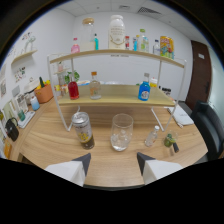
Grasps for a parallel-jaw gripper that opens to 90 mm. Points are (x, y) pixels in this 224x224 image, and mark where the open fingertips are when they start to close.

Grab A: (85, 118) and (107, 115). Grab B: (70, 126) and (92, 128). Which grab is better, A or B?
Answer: B

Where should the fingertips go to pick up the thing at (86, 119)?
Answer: [[71, 128], [91, 121]]

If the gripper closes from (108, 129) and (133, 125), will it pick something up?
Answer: Yes

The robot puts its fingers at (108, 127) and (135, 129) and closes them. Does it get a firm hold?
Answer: Yes

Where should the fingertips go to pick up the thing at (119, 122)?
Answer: [[109, 126], [135, 129]]

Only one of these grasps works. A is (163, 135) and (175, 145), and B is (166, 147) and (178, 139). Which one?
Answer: B

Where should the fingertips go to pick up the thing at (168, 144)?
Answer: [[161, 141], [177, 143]]

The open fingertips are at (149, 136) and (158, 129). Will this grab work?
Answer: Yes

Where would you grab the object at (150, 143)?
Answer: [[148, 130], [158, 137]]

